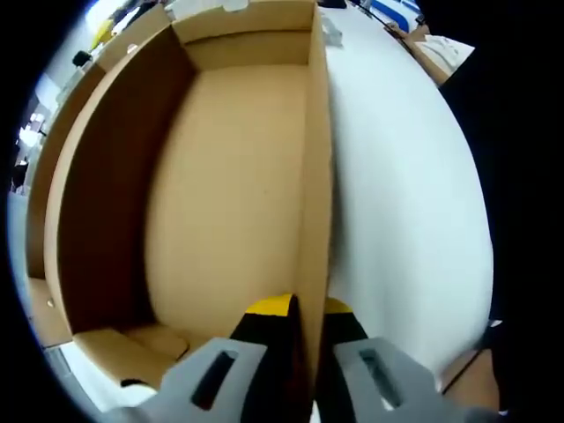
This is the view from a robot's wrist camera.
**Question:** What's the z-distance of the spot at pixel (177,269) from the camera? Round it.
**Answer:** 0.12 m

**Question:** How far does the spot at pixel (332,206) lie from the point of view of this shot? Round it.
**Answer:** 0.14 m

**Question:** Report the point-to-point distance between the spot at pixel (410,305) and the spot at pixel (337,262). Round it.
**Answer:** 0.08 m

